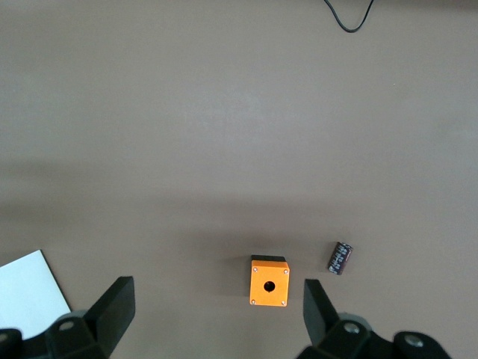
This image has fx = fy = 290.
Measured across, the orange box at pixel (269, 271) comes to 72 mm.
